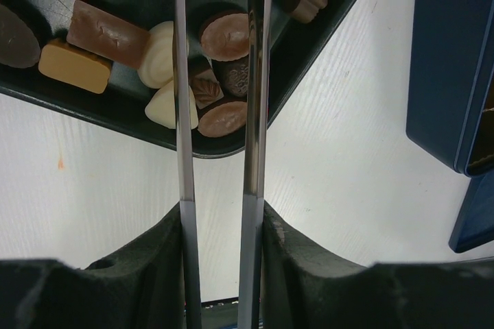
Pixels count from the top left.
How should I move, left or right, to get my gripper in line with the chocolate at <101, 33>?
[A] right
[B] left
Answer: B
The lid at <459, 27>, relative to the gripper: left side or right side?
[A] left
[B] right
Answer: B
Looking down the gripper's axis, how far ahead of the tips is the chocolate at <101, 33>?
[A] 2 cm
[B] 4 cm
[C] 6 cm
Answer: C
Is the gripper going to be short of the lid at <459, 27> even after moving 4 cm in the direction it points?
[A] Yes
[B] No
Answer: A
